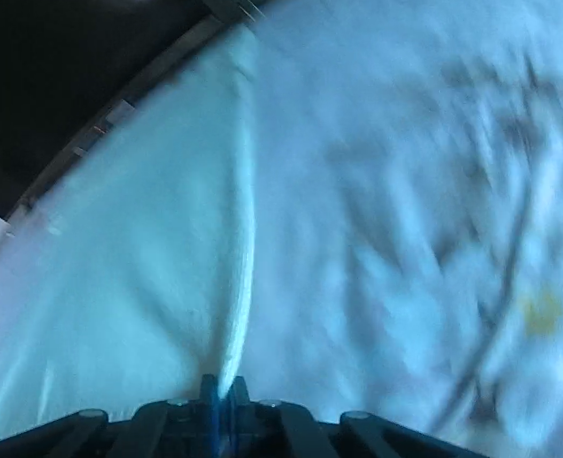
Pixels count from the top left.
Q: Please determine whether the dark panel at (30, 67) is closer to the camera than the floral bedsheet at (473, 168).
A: no
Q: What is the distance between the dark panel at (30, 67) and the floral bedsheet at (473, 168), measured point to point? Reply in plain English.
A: The estimated distance from the floral bedsheet at (473, 168) to the dark panel at (30, 67) is 125 cm.
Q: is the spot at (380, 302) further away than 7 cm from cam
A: yes
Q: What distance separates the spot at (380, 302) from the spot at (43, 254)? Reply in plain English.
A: The spot at (380, 302) and the spot at (43, 254) are 47 cm apart.
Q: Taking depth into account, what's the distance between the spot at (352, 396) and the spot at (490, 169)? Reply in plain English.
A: The estimated distance from the spot at (490, 169) to the spot at (352, 396) is 11 cm.
